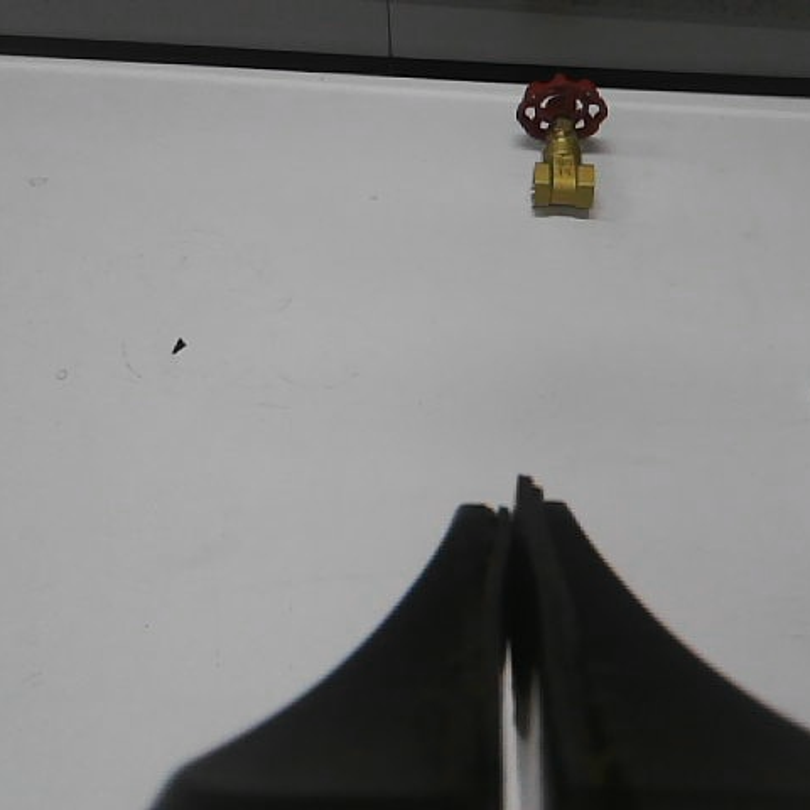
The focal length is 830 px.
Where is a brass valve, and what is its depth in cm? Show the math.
Position in the image: (562, 110)
Edge pixels: (558, 204), (563, 76)
Apparent span = sqrt((563 - 558)**2 + (204 - 76)**2) = 128 px
True span ~ 7.2 cm
Distance = focal length * true span / apparent span = 830 * 7.2 / 128 = 46.7 cm
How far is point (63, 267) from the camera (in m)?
0.422
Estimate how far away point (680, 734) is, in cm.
6.5
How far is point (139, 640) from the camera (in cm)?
31.3
